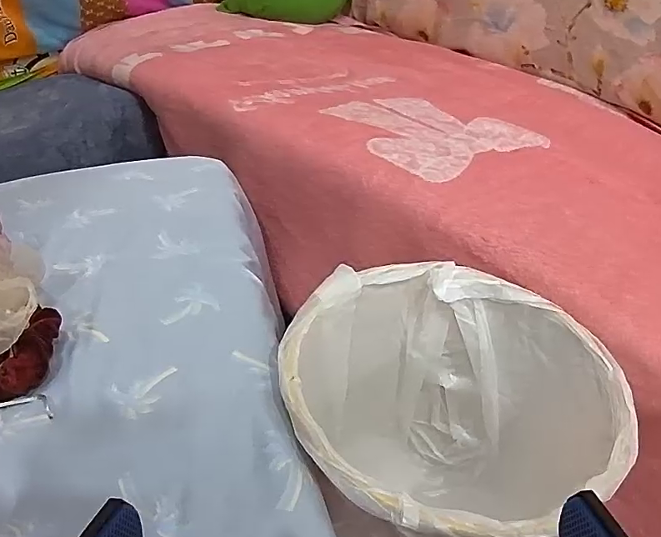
the point at (146, 115) → the point at (446, 372) length (cm): 71.4
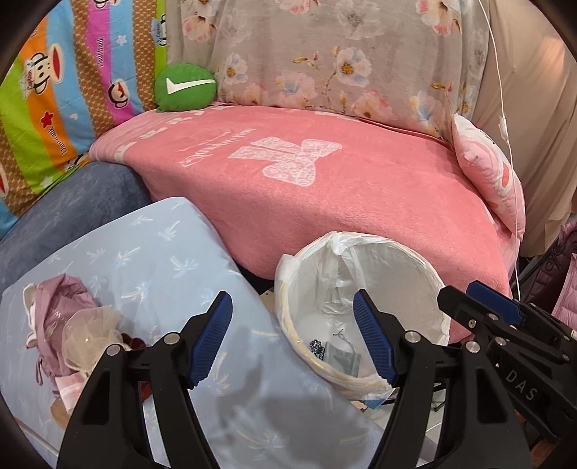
the point at (238, 137) → the point at (195, 109) length (cm): 62.3
